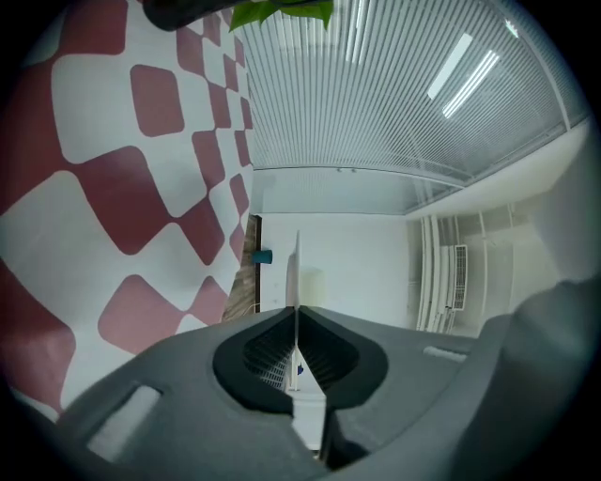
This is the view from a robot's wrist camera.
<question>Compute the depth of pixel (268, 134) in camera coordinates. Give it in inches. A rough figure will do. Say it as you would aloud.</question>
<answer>twenty-four inches</answer>
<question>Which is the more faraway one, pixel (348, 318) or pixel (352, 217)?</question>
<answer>pixel (352, 217)</answer>
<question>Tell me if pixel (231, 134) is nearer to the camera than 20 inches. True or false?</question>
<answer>true</answer>
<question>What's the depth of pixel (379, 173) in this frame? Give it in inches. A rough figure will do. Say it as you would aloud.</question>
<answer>thirty-six inches</answer>
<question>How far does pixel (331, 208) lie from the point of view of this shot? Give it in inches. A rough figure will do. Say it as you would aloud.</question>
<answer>seventy-one inches</answer>
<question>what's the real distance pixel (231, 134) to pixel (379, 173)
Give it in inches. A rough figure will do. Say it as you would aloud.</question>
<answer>forty-two inches</answer>
